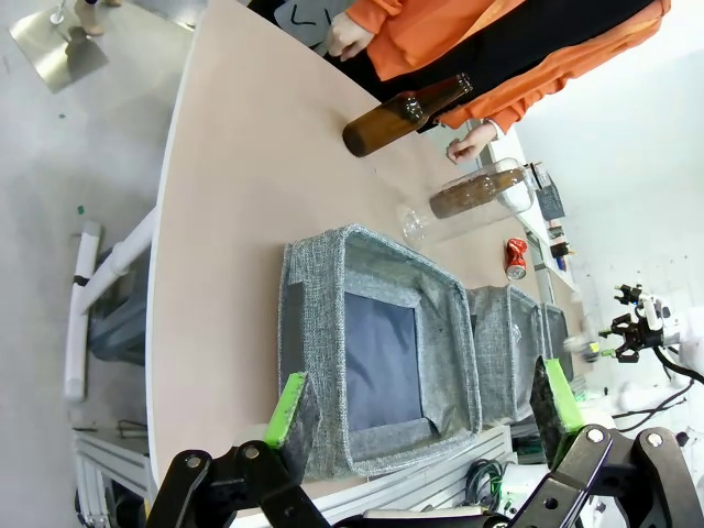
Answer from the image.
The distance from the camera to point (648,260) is 2776 millimetres.
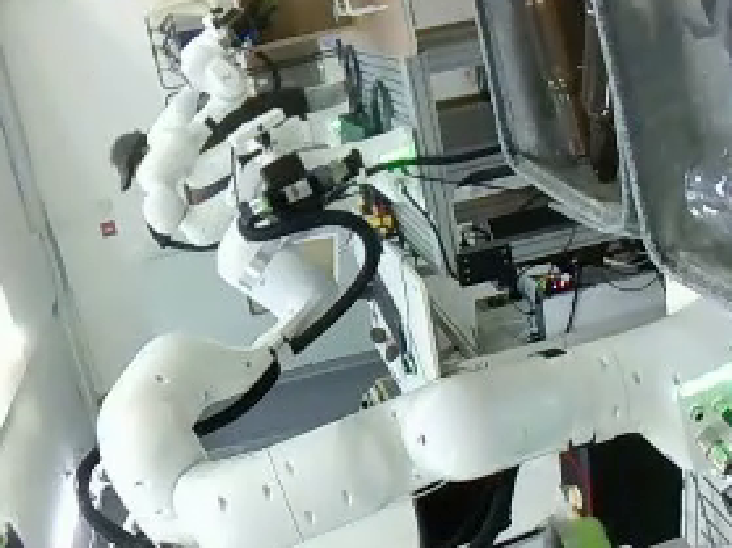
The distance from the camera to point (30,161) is 5325 millimetres.
